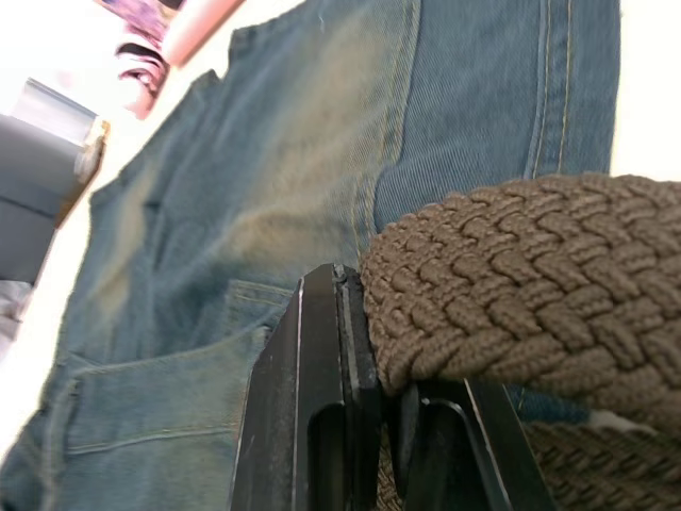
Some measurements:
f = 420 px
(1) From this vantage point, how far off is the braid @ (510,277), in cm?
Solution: 5.6 cm
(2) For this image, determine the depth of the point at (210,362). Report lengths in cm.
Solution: 20.0 cm
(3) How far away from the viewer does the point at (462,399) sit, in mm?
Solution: 57 mm
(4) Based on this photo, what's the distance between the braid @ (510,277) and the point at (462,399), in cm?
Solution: 1.8 cm
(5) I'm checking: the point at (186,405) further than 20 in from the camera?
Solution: no
